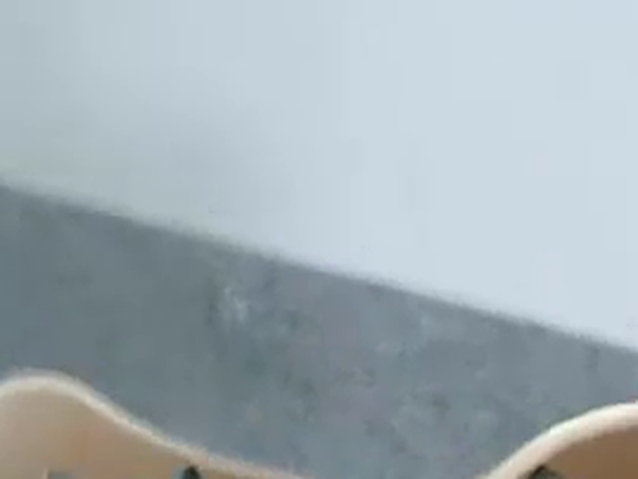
Input: I want to know how far pixel <157, 390> is from the camera. I need it in metres. Just the number.
Output: 0.433
Input: Is pixel <309, 202> less than 0.36 m from the camera? Answer yes or no.
Output: no
Input: Estimate depth: pixel <27, 392>. I need it in metres. Just the number.
Output: 0.222
Input: Distance of pixel <105, 5> from the lens, in metres? Just the number.
Output: 0.447
